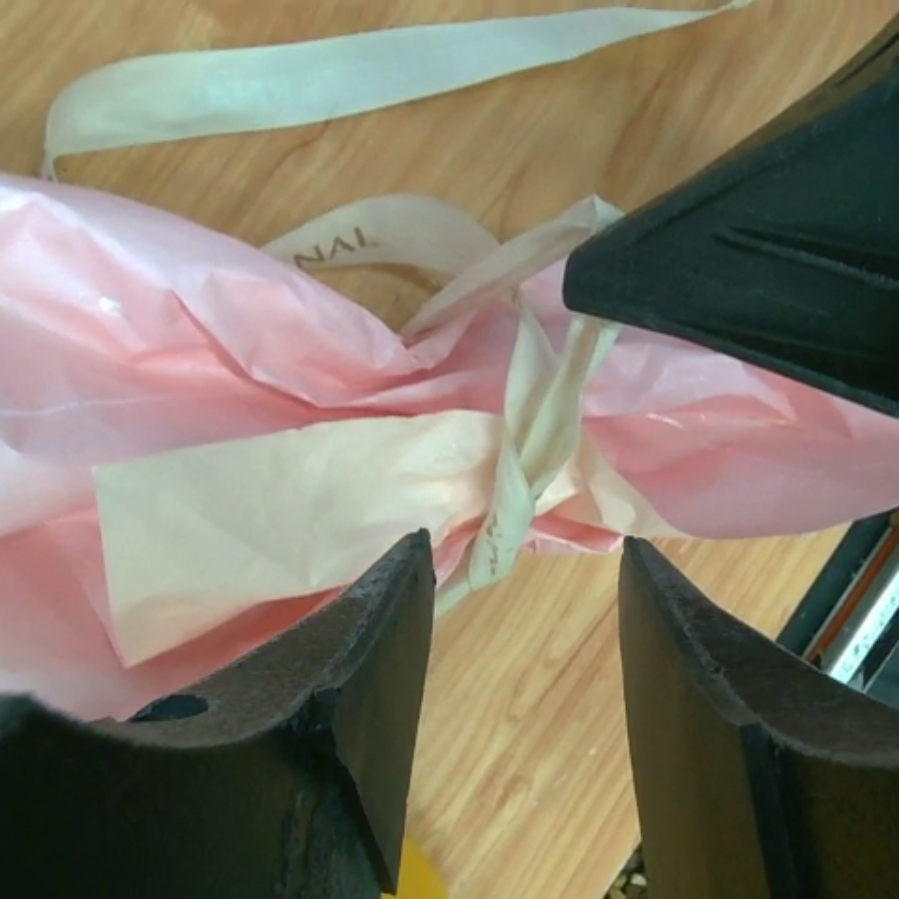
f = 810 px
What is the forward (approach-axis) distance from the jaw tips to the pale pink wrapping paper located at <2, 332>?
Looks like 6.3 cm.
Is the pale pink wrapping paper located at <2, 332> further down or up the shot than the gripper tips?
In the shot, the pale pink wrapping paper located at <2, 332> appears further up.
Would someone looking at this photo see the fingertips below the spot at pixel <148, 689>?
Nope.
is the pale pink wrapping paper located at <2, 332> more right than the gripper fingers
Nope
